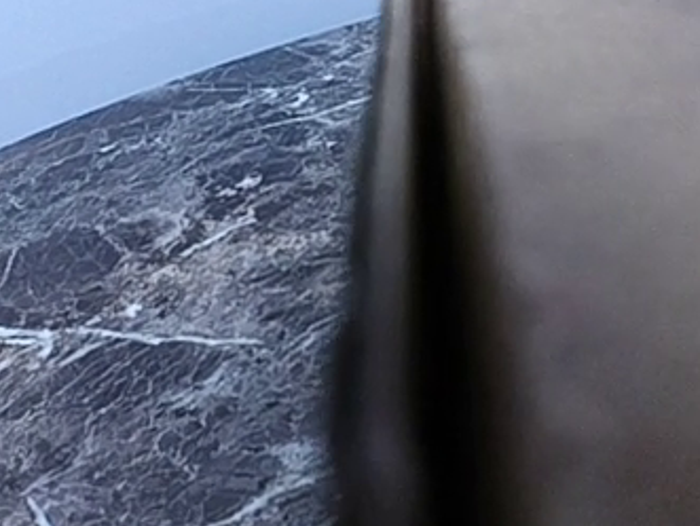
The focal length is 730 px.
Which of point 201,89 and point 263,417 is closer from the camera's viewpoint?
point 263,417

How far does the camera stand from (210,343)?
0.926 feet

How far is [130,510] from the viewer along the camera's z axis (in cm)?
22.0

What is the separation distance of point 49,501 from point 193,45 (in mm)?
403

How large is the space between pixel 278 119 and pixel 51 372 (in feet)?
0.748

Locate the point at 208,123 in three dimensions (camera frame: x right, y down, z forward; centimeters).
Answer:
(-9.0, -8.7, 44.4)

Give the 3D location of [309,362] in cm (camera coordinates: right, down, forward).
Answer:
(-1.5, 3.7, 27.1)

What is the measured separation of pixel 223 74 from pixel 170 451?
1.112 feet

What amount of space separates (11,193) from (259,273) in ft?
0.593

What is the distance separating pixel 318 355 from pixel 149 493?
8.4 centimetres

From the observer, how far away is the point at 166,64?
1.744 ft

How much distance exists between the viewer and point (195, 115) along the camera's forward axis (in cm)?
45.6

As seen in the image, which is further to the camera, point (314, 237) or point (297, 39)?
point (297, 39)

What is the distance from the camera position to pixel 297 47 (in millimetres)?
551

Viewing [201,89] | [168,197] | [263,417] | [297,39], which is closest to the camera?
[263,417]

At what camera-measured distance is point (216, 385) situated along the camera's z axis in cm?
26.4

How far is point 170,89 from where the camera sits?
1.637 ft

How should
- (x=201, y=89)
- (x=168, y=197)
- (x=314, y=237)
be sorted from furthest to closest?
(x=201, y=89) > (x=168, y=197) > (x=314, y=237)

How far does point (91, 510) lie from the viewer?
0.722 ft

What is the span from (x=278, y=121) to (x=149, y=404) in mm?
230

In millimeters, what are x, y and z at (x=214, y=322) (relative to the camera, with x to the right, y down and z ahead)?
(-55, 24, 292)

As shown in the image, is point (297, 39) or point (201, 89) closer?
point (201, 89)

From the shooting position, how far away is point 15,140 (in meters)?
0.477
